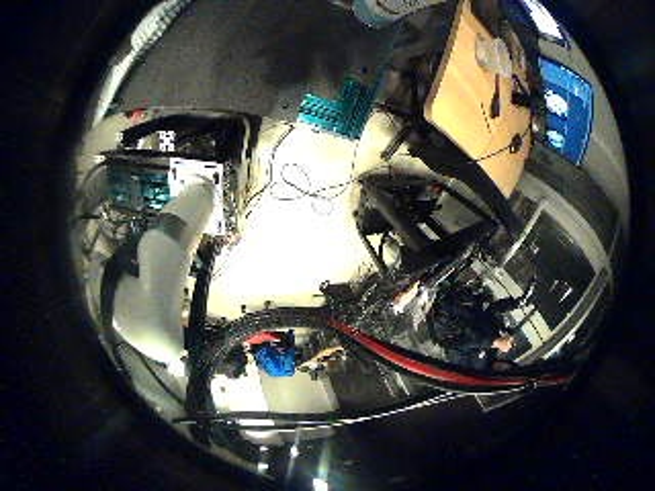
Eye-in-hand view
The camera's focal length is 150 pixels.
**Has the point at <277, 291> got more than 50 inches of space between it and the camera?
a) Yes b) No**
a

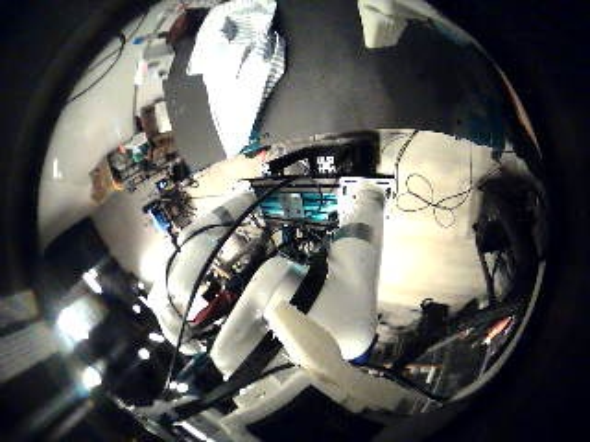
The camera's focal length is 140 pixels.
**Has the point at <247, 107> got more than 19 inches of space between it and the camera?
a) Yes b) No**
b

